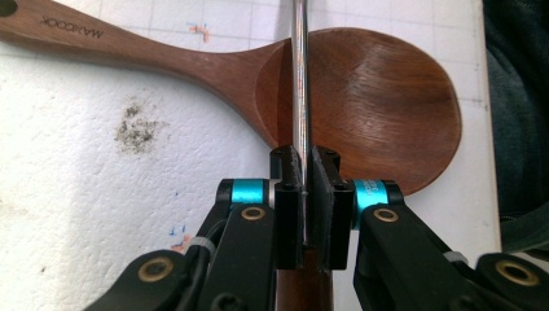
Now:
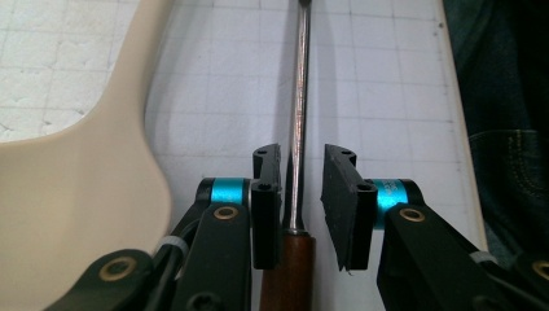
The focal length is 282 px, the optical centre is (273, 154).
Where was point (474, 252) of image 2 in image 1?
on the gripper
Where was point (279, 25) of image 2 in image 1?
out of view
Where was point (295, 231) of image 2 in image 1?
on the gripper
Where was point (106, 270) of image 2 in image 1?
on the gripper
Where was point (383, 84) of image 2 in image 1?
out of view
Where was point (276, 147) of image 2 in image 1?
on the gripper
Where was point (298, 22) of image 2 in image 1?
out of view
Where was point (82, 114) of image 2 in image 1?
out of view
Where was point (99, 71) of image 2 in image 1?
out of view
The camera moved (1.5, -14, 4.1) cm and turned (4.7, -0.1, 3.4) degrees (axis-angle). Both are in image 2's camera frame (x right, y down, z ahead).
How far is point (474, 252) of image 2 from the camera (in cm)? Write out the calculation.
Match in image 1: it moves with the camera, so can't triangulate
Depth by eye ≈ 6.1 cm
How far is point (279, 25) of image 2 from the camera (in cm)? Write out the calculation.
Match in image 1: out of view, so can't triangulate
Depth by eye ≈ 14.3 cm
